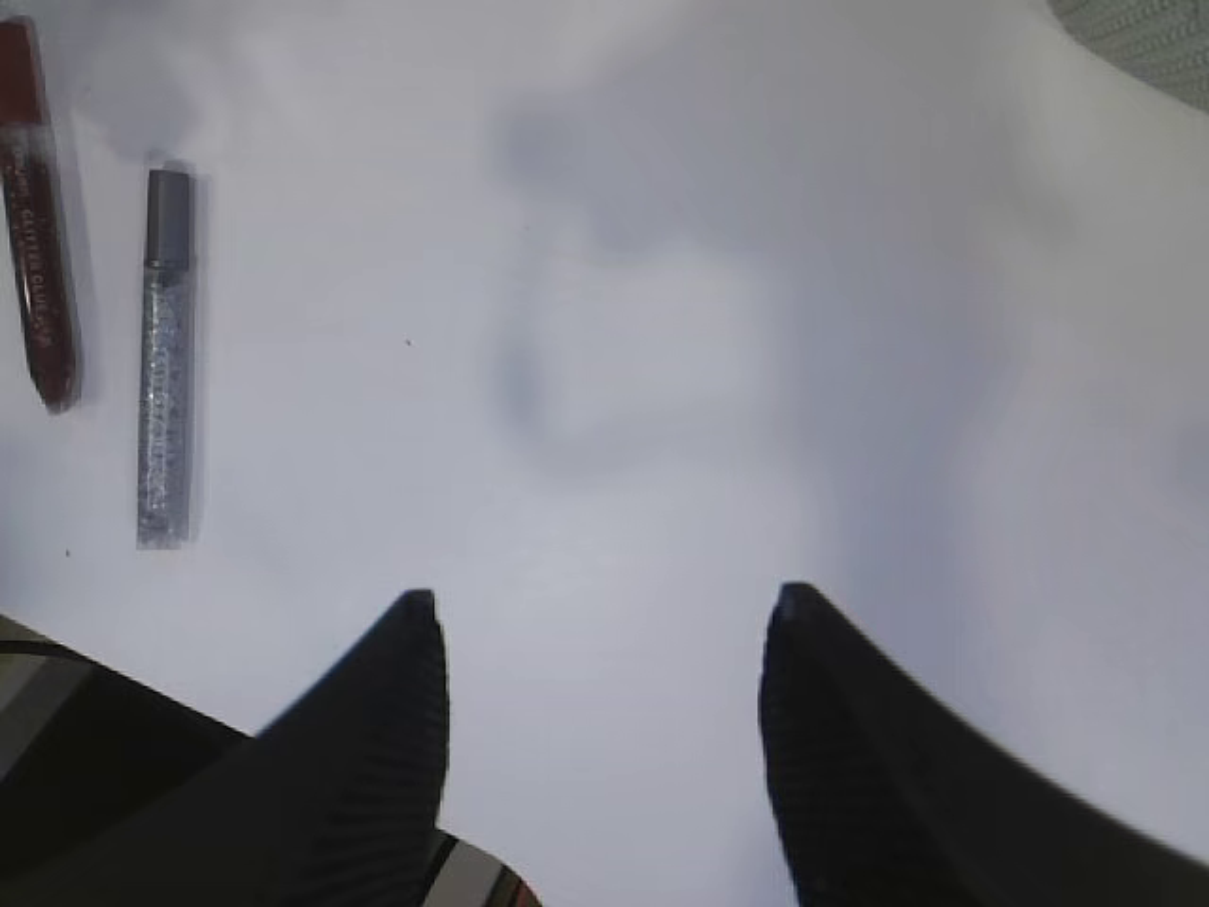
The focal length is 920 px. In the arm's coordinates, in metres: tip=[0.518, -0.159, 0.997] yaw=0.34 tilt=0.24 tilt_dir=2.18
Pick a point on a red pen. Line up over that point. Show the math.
Red pen: pixel (27, 150)
Where the gripper would land: (626, 375)
Error right in the picture ≈ -0.199 m
Error up in the picture ≈ 0.074 m
Picture right, in the arm's axes = (cos(yaw), sin(yaw)) = (cos(0.34), sin(0.34)) = (0.943, 0.333)
Picture up, in the arm's axes = (-sin(yaw), cos(yaw)) = (-0.333, 0.943)
Move = error right · picture right + error up · picture up = -0.199 · (0.943, 0.333) + 0.074 · (-0.333, 0.943) = (-0.212, 0.004) m
Goal = tip + move = (0.518, -0.159) + (-0.212, 0.004) = (0.306, -0.155) m
Distance to move = √((-0.212)² + 0.004²) = 0.212 m
Lined up to begin with (within 0.02 m)? 0.212 ≥ 0.02, so no
